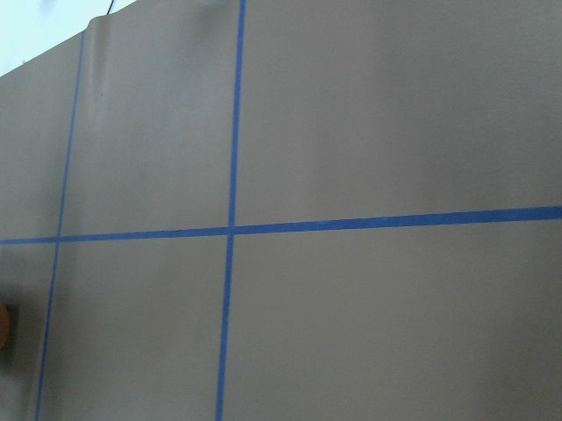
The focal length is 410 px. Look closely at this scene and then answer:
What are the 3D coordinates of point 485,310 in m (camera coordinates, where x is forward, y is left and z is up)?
(0.330, -0.166, -0.083)

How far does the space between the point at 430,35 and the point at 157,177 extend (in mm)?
398

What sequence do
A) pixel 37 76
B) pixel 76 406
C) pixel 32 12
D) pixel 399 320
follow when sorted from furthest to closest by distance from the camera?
pixel 32 12 → pixel 37 76 → pixel 76 406 → pixel 399 320

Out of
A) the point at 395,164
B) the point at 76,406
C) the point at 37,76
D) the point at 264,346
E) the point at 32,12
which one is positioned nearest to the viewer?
the point at 395,164

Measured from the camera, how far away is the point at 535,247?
317 mm

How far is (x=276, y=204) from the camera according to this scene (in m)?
0.463

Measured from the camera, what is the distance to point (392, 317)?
371 millimetres

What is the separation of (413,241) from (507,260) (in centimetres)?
7.7

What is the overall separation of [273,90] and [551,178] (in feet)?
1.000

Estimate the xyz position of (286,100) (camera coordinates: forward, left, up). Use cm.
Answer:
(47.6, -0.6, 12.8)

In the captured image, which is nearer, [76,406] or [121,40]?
[76,406]

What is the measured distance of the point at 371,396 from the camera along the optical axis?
37.0 cm

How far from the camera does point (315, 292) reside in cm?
41.8

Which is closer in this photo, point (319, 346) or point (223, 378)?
point (319, 346)

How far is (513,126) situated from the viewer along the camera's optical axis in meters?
0.339

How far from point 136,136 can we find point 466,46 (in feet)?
1.555

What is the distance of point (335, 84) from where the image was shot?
44.2 centimetres

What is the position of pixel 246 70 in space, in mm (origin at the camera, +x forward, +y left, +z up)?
(519, 45, 178)

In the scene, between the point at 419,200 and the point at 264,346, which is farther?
the point at 264,346

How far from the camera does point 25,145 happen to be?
2.761ft

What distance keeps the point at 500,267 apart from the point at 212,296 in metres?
0.316

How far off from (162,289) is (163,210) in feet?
0.362

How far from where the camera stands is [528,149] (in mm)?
330
